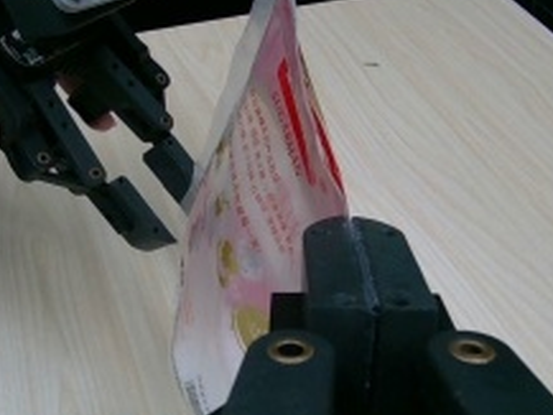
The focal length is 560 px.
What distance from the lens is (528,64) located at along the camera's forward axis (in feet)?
1.728

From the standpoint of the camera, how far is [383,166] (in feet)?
1.394

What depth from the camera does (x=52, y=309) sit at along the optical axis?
33.1cm

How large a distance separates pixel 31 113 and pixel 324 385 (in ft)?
0.693

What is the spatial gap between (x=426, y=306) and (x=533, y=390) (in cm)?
1.9

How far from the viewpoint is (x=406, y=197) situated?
16.01 inches

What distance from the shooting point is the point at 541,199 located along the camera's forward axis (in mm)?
413

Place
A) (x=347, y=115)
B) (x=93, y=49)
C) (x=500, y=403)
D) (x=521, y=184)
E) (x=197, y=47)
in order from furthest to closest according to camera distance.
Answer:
(x=197, y=47) > (x=347, y=115) > (x=521, y=184) > (x=93, y=49) > (x=500, y=403)

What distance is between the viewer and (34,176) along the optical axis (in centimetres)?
24.1

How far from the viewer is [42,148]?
238mm

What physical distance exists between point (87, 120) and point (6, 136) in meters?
0.059

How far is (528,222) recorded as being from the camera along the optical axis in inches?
15.69

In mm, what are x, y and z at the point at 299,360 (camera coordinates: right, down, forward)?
(3, 20, 70)

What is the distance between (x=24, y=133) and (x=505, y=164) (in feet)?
1.154

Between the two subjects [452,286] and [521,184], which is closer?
[452,286]

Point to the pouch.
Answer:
(263, 179)

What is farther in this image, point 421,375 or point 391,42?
point 391,42

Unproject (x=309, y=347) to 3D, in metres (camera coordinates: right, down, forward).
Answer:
(0.004, 0.018, 0.072)
